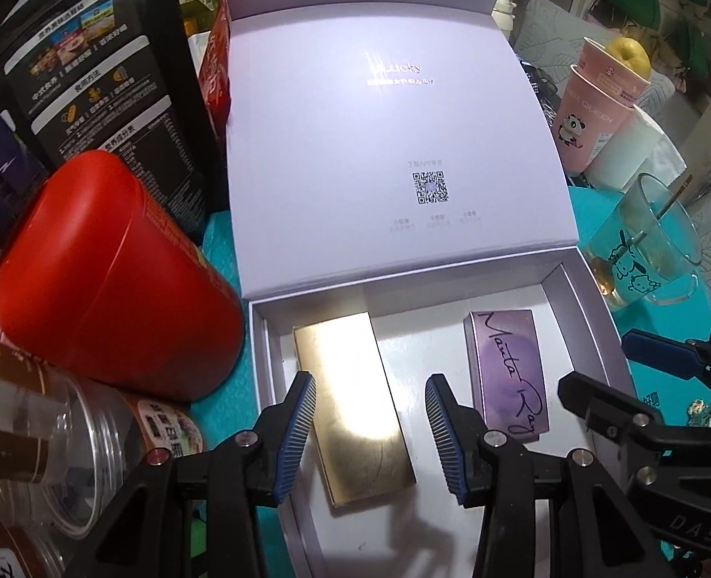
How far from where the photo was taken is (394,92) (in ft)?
0.526

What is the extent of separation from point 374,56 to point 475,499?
231 millimetres

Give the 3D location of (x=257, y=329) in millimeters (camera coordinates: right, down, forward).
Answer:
(-52, 21, 155)

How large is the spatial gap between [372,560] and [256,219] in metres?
0.216

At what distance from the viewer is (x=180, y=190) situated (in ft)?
0.619

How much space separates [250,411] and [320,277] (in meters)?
0.104

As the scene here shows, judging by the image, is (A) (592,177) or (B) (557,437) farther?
(A) (592,177)

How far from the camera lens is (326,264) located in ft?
0.516

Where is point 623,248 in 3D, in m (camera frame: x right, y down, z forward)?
(0.201, -0.033, 0.163)

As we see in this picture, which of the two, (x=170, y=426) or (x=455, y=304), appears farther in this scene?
(x=455, y=304)

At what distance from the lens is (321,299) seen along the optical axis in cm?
16.6

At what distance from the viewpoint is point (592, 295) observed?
0.165m

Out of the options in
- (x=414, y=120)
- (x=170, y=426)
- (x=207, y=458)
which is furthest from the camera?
(x=414, y=120)

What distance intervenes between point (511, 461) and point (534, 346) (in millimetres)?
146

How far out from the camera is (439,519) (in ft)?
0.483

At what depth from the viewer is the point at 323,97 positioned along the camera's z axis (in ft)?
0.515

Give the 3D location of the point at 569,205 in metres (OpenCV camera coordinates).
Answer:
(0.149, -0.060, 0.171)

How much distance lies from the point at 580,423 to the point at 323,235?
0.740 feet

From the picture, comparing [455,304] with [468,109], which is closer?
[468,109]

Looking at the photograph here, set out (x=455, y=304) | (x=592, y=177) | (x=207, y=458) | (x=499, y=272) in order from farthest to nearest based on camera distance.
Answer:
(x=592, y=177), (x=455, y=304), (x=499, y=272), (x=207, y=458)

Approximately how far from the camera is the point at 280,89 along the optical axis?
155mm

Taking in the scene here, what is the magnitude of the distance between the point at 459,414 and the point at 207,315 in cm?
13.7

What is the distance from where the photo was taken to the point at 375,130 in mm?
159
